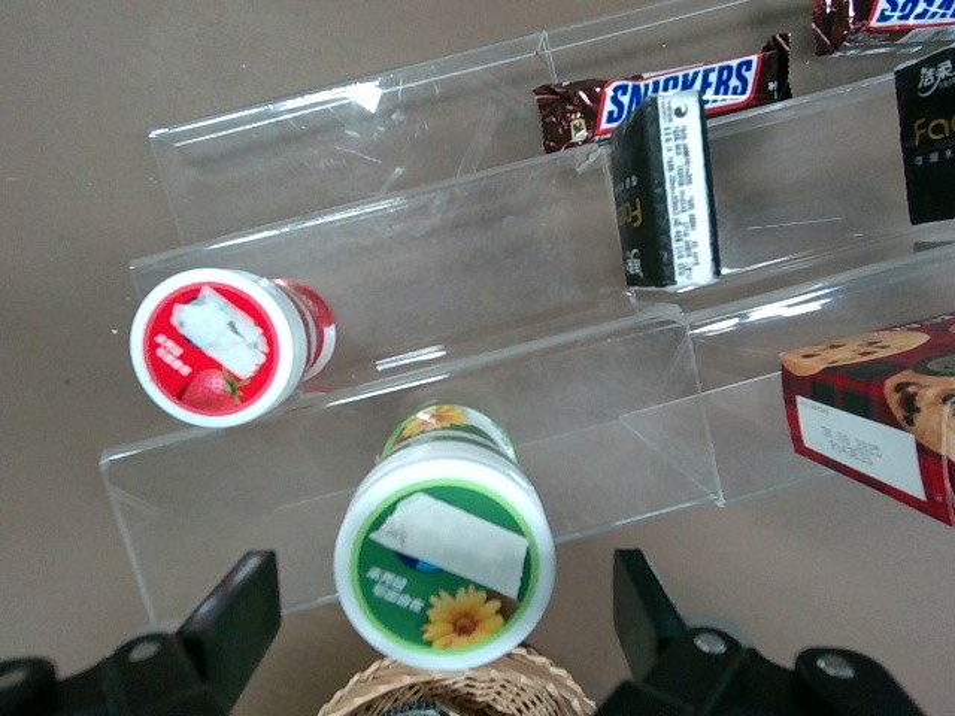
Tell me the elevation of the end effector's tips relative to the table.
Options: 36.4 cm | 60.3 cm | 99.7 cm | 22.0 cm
22.0 cm
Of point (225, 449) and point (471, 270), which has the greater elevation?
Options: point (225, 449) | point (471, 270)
point (225, 449)
